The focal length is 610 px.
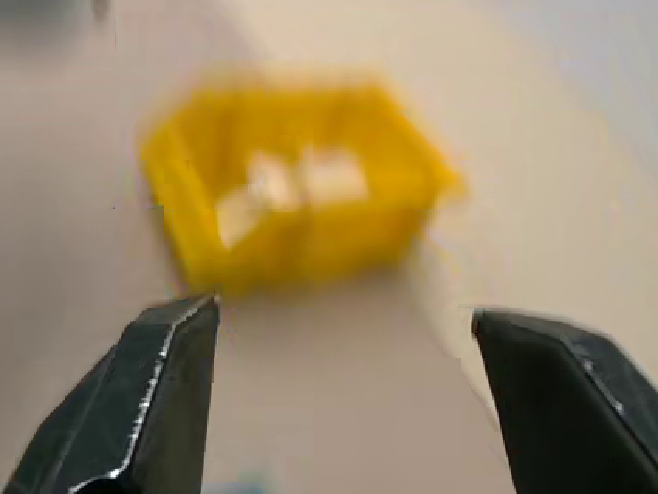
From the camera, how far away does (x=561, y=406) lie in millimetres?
73

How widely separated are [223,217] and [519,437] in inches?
11.04

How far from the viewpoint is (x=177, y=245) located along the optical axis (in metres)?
0.336

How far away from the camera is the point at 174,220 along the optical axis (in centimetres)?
34.0

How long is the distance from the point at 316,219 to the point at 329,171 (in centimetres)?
9.8

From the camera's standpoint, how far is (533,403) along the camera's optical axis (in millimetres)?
80

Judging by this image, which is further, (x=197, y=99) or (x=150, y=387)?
(x=197, y=99)

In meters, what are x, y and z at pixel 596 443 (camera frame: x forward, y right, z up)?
(0.066, 0.029, -0.021)

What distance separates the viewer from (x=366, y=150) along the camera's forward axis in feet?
1.421

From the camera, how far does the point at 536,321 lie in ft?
0.279

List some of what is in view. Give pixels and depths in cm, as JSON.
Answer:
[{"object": "yellow bin", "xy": [296, 175], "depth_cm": 40.2}]

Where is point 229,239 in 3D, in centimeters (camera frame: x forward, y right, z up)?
(33.5, -5.4, 0.4)

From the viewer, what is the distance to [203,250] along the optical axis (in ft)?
1.046

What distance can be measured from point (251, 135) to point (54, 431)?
34.7 centimetres

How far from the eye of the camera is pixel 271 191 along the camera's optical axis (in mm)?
380
